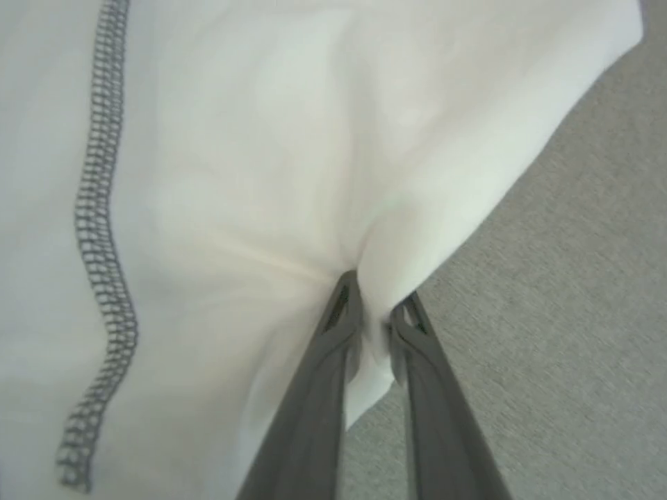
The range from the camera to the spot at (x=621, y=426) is 126mm.
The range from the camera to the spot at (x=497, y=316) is 125mm.
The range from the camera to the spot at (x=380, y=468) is 111mm.
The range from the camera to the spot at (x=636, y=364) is 128mm.
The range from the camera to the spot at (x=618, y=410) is 126mm.
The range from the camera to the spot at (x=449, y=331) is 124mm.
